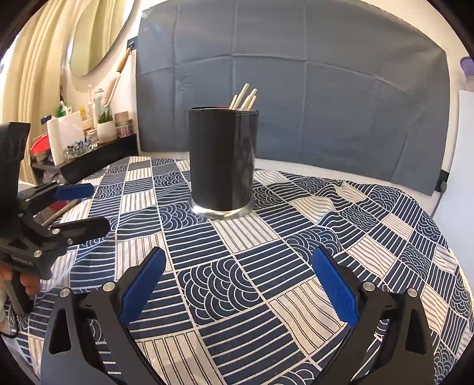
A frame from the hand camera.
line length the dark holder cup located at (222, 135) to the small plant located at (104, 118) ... 56.0cm.
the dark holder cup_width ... 9.7cm.
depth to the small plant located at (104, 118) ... 47.8cm.
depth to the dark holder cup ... 22.5cm.
